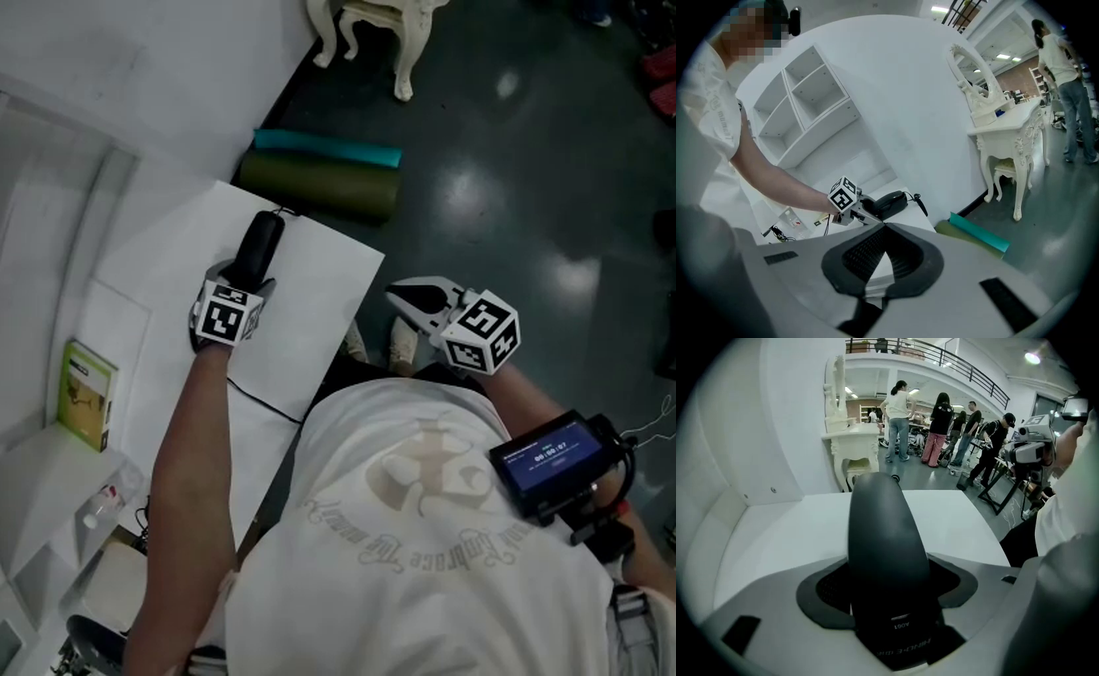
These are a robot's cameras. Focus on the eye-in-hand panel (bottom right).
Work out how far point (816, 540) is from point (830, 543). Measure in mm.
23 millimetres.
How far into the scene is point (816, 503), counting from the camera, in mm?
165 millimetres.
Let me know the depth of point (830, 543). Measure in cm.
12.1 centimetres.
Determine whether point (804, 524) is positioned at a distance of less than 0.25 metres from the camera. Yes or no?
Yes.
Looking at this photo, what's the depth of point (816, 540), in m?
0.121 metres.
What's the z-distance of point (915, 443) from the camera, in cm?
288.7 centimetres.
